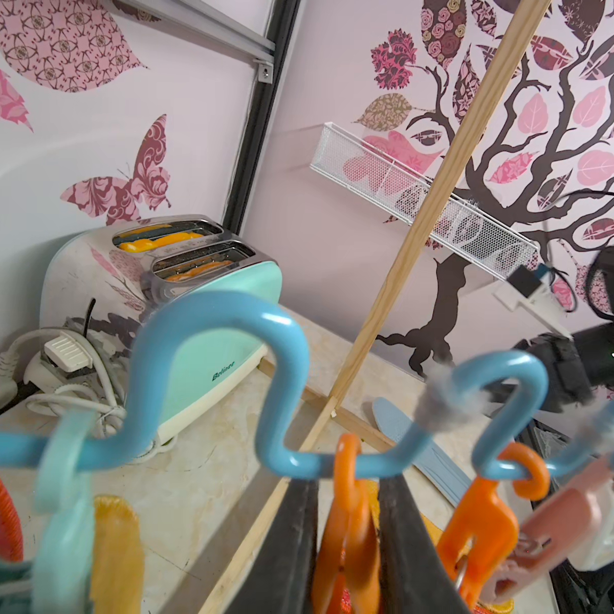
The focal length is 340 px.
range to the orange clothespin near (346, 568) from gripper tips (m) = 0.021
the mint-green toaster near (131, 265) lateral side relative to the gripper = left
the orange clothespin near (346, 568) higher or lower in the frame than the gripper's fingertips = lower
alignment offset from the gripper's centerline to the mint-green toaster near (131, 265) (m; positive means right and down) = [-0.225, 0.052]
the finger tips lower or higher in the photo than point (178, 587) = higher
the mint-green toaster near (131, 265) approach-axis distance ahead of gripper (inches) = 11.0
